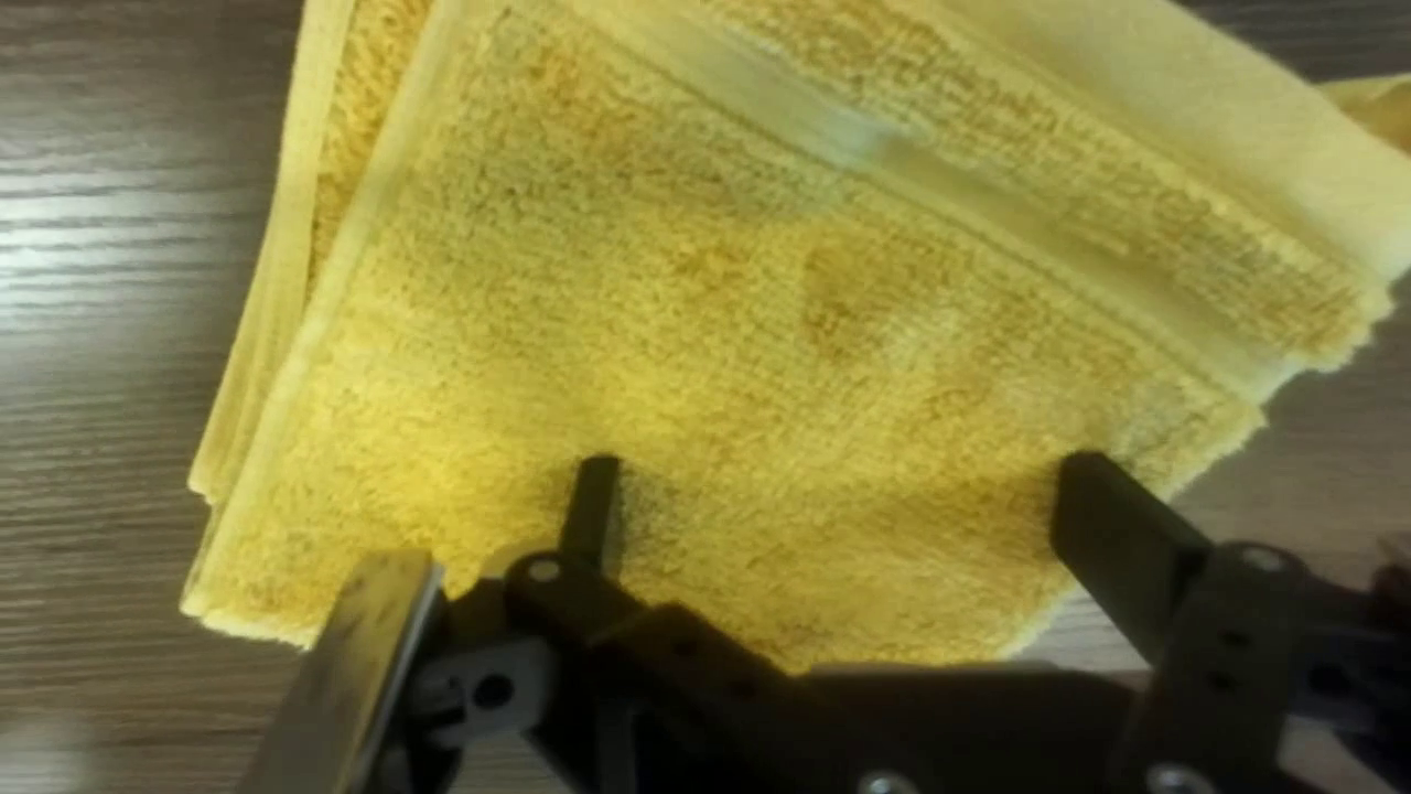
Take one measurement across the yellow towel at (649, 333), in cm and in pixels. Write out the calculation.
Actual size ≈ 19.6 cm
Edges: (239, 333), (1367, 333)
Size in the image = 1367 - 239 = 1128 px
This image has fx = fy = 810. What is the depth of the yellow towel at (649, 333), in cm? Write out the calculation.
Depth = focal length · actual size / size in the image = 810 · 19.6 / 1128 = 14.1 cm
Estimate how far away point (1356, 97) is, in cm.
13.6
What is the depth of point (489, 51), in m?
0.123
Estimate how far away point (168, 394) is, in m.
0.168
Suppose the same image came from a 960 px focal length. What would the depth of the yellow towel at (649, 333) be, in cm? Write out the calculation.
Depth = focal length · actual size / size in the image = 960 · 19.6 / 1128 = 16.7 cm
